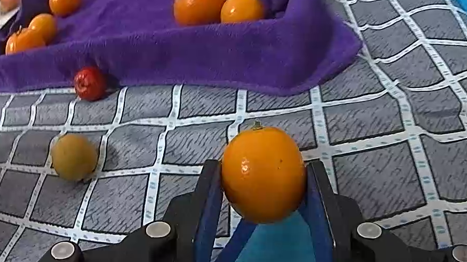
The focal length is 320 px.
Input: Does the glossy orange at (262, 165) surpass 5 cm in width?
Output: no
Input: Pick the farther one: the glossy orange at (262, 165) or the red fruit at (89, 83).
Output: the red fruit
